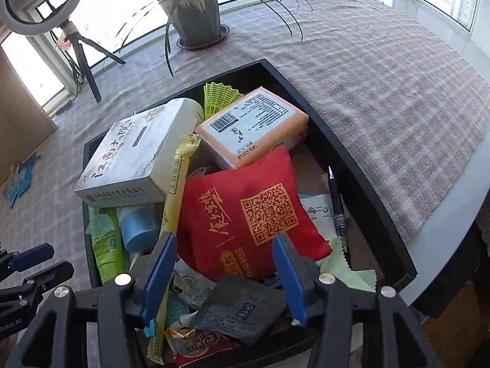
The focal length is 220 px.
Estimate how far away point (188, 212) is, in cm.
17.7
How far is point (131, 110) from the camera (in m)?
0.393
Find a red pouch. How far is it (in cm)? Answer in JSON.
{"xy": [244, 216], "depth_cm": 15.7}
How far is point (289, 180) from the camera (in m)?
0.165
